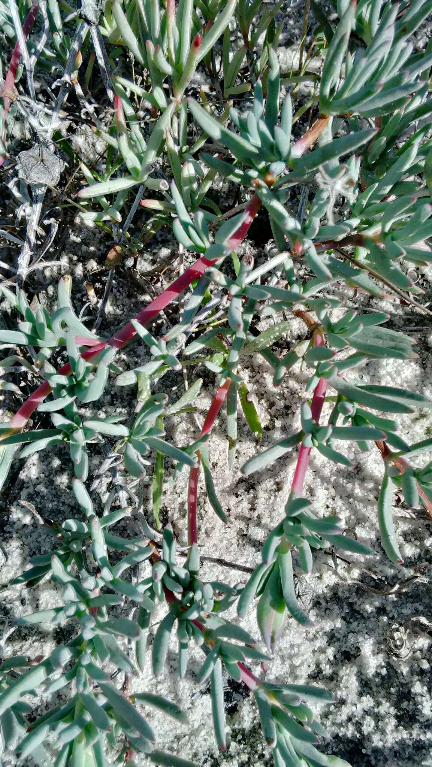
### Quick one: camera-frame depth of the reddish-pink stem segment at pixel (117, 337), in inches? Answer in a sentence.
The reddish-pink stem segment at pixel (117, 337) sits 12.8 inches from the camera.

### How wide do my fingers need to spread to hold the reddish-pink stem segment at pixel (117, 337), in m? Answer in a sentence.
Side to side, the width of the reddish-pink stem segment at pixel (117, 337) is about 0.006 meters.

